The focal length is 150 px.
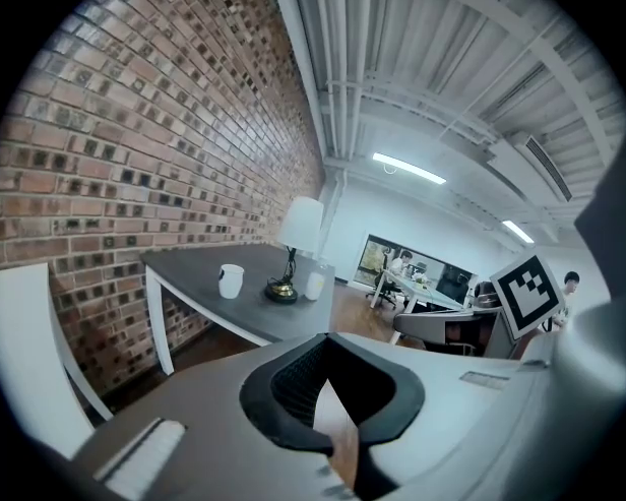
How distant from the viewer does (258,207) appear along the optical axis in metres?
1.29

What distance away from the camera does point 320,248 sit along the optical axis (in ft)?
11.04

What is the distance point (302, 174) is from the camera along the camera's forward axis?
1970mm

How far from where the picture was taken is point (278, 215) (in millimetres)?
1753

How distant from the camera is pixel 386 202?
3090mm

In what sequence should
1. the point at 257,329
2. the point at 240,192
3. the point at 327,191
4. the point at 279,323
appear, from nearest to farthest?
the point at 257,329 → the point at 279,323 → the point at 240,192 → the point at 327,191

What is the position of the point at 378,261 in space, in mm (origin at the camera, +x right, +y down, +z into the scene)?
(1475, 253, 3267)

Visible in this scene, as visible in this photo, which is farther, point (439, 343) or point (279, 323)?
point (279, 323)

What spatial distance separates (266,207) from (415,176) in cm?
290.1

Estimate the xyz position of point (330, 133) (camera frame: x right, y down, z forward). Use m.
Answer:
(0.281, -1.969, 2.197)

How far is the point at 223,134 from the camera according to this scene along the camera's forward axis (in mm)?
646

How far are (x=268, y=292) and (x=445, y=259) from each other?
4.11 m

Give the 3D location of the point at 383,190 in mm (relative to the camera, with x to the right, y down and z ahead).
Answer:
(1560, -1342, 3080)

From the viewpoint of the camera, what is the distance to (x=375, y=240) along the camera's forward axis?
3.23m

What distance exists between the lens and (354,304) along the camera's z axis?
8.237ft

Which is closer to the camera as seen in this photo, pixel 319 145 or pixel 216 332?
pixel 216 332

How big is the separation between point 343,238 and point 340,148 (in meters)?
1.79

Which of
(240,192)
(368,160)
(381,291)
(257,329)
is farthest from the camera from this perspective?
(381,291)

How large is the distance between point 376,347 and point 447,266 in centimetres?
433.4

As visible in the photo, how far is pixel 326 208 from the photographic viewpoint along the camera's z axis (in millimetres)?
3390

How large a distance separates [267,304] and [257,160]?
1.04m

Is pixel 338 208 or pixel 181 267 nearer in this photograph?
pixel 181 267

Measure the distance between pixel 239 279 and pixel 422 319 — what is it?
473 millimetres
